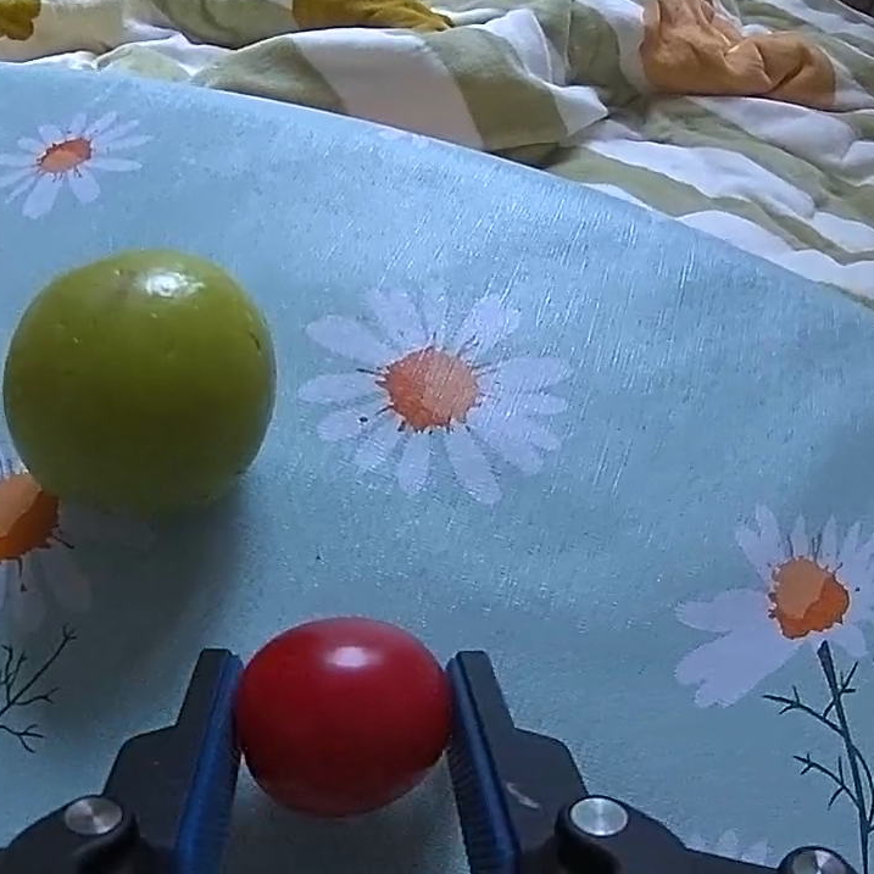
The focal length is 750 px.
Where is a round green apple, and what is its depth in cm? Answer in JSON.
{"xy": [142, 362], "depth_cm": 11.9}
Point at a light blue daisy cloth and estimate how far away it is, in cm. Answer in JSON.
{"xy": [745, 543], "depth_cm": 14.8}
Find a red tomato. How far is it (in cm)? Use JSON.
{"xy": [345, 702], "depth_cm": 10.5}
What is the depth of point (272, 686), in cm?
10.9
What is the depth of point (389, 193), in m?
0.203
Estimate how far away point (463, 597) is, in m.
0.144
